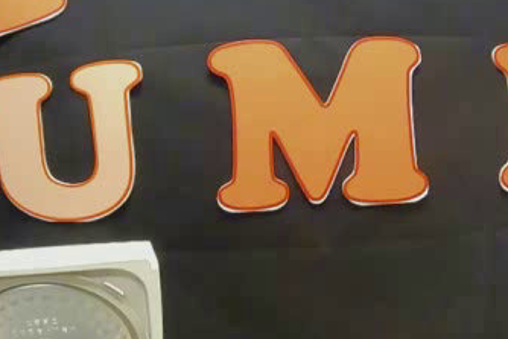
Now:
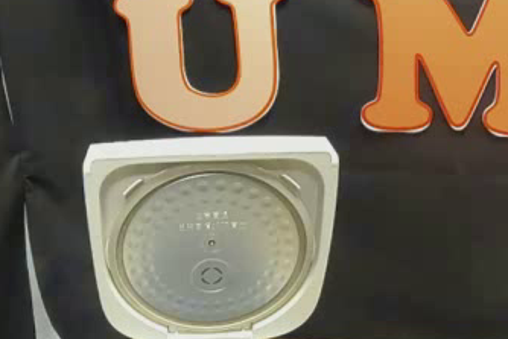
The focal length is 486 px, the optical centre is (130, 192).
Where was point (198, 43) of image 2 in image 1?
[57, 133]
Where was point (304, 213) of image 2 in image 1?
[132, 315]
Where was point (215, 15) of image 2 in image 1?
[72, 104]
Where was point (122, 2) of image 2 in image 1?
out of view
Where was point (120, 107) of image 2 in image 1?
out of view
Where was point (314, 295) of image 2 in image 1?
out of view
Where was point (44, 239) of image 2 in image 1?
out of view
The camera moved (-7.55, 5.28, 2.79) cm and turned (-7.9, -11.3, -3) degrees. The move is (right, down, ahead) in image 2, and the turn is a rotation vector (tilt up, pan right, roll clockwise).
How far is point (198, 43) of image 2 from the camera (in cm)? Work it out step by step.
Match in image 1: (57, 133)
Lens distortion: too large to triangulate
Depth by eye ≈ 82.3 cm
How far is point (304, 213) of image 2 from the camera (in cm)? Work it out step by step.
Match in image 1: (132, 315)
Lens distortion: too large to triangulate
Depth by eye ≈ 43.4 cm
